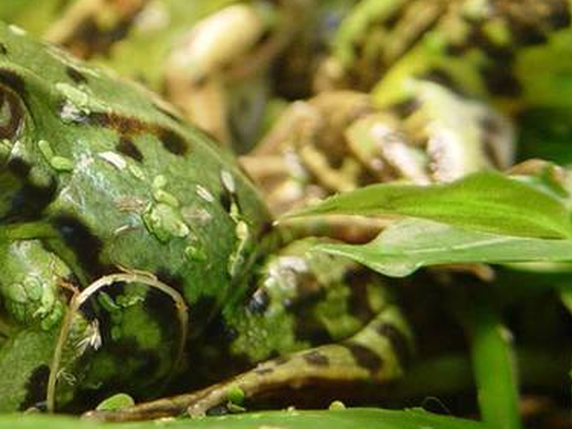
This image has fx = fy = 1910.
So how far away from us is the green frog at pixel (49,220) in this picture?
19.3 cm
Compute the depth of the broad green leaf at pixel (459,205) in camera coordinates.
17.2 cm
